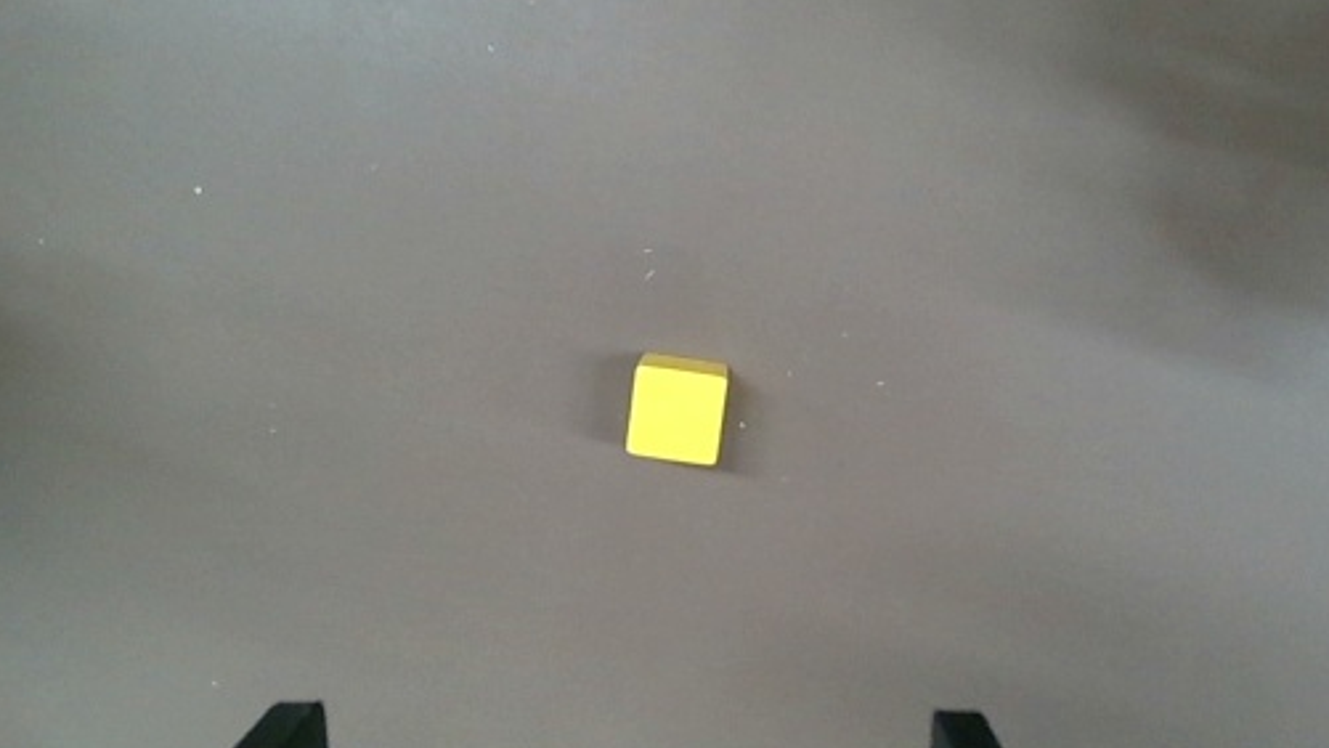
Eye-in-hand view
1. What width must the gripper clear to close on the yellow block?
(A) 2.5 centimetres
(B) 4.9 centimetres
(B)
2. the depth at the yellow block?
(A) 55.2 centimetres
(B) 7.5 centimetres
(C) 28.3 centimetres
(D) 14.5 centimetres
(A)
